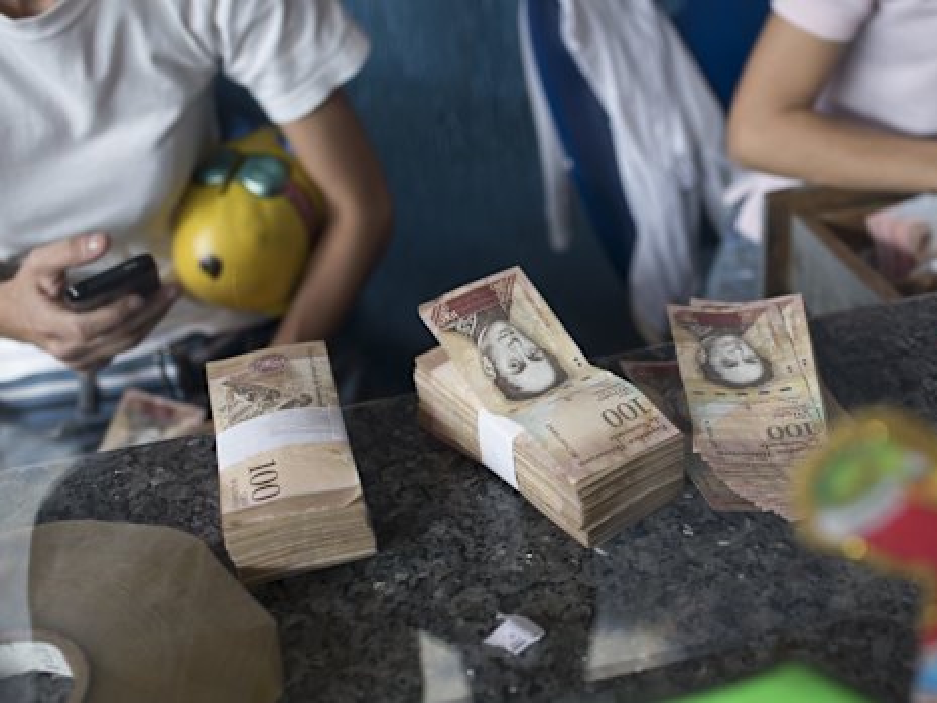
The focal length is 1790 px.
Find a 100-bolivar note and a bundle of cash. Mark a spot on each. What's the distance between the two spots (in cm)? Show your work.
100-bolivar note: at (543, 377), depth ≈ 97.9 cm
Bundle of cash: at (543, 409), depth ≈ 95.9 cm
Gap in the image plane ≈ 1.7 cm
Depth gap = 97.9 - 95.9 = 2.0 cm
Total distance = sqrt(gap in the image plane^2 + depth gap^2) = sqrt(1.7^2 + 2.0^2) = 2.6 cm
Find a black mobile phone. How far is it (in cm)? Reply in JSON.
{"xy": [113, 285], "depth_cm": 125.0}
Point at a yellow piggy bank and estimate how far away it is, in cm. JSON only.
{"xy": [246, 226], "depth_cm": 132.2}
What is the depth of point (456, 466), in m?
1.00
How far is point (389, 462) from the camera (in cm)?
100.9
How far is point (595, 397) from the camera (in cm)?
96.4
